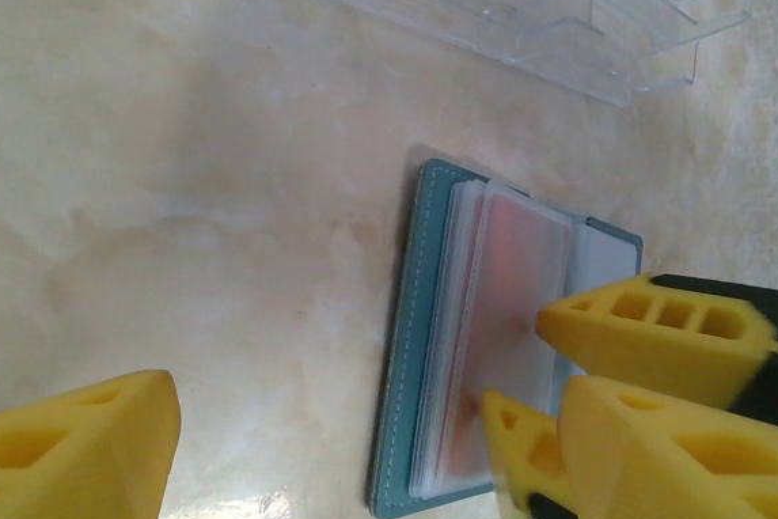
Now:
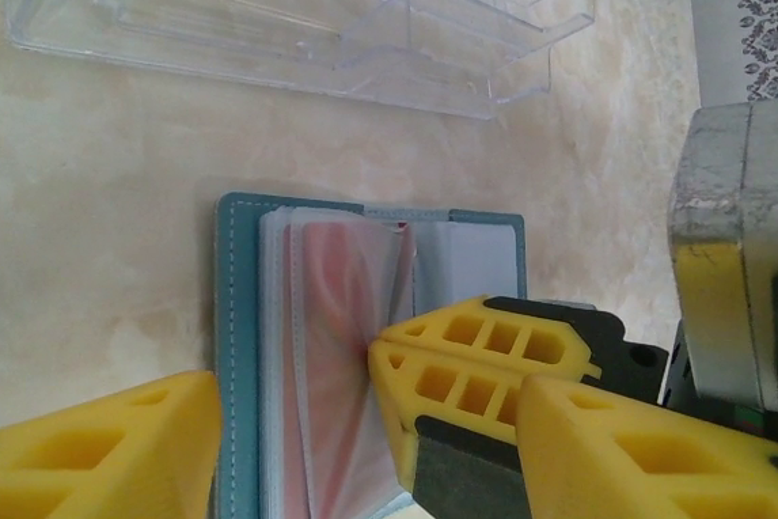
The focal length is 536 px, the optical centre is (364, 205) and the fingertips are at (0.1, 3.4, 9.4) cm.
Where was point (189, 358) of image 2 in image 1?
[383, 265]
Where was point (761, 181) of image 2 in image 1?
out of view
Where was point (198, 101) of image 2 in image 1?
[408, 49]
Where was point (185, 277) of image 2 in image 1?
[387, 200]
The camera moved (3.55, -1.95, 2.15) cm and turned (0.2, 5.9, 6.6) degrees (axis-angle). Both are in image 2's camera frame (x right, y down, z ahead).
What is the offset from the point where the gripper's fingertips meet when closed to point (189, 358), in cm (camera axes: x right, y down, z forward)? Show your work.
Same point in image 1: (383, 265)
Lens distortion: small
Corrected for the turn = (383, 265) rotated by (-0.2, -5.9, -6.6) degrees = (335, 268)
Shift in x = 335 - 189 = 146 px
Pixels from centre = 335 - 364 = -29 px
Depth = (focal length · move right - pixels from centre · move ahead) / shift = (536 · 3.55 - (-29) · 2.15) / 146 = (1902.8 - (-62.35)) / 146 = 1965.15 / 146 = 13.5 cm
Right of the camera = (x - centre x) · depth / focal length = (189 - 364) · 13.5 / 536 = -4.4 cm
Down from the camera = (y - centre y) · depth / focal length = (358 - 205) · 13.5 / 536 = 3.9 cm
Offset = (right, down, depth) - fingertips = (-4.4, 3.9, 13.5) - (0.1, 3.4, 9.4) = (-4.5, 0.5, 4.1) cm
If I closed now, would that point be between the fingertips? no
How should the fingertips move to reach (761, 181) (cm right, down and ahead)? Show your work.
Same point in image 1: out of view, so can't triangulate
Estimated depth ≈ 7.5 cm
Right of the camera = (x - centre x) · depth / focal length = (761 - 364) · 7.5 / 536 = 5.6 cm
Down from the camera = (y - centre y) · depth / focal length = (181 - 205) · 7.5 / 536 = -0.3 cm
Offset = (right, down, depth) - fingertips = (5.6, -0.3, 7.5) - (0.1, 3.4, 9.4) = (5.5, -3.7, -1.9) cm
If I closed now, would that point be between the fingertips? no
